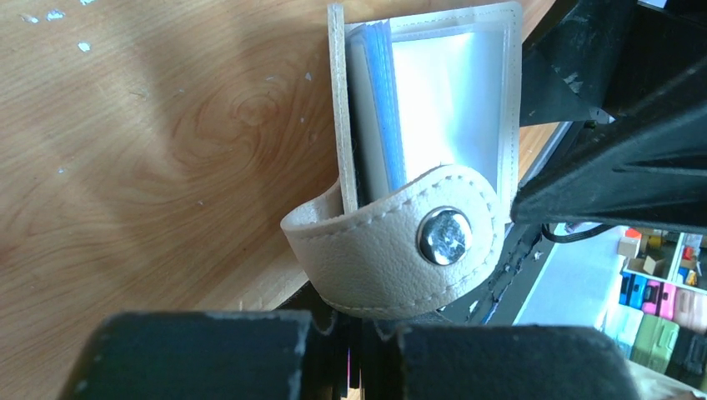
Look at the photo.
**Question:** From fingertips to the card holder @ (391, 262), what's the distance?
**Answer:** Looks like 0.075 m.

